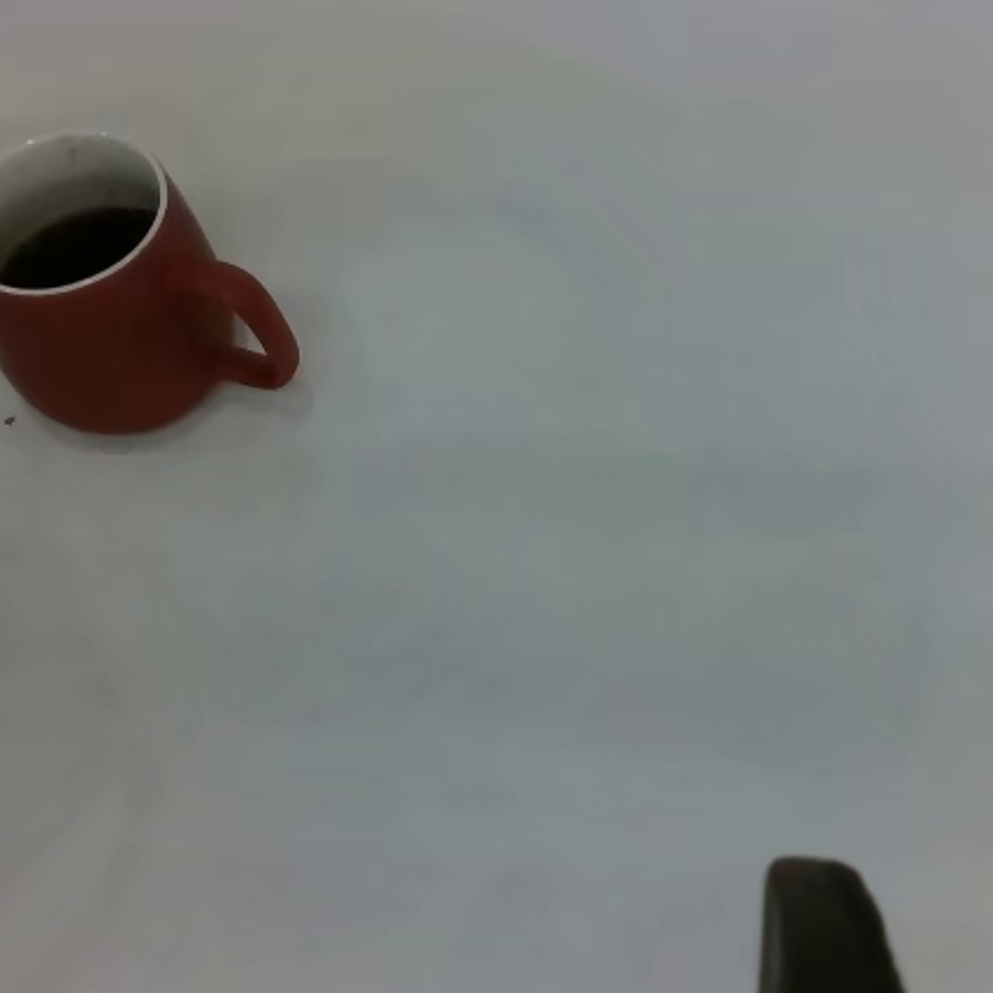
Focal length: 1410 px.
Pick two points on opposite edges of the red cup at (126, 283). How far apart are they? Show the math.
Physical size ≈ 10.1 cm
Edges: (9, 383), (198, 223)
Size in the image = √((198 - 9)² + (383 - 223)²) = 248 px
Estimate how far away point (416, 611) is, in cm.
53.5
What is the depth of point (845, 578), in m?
0.53
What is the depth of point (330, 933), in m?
0.48
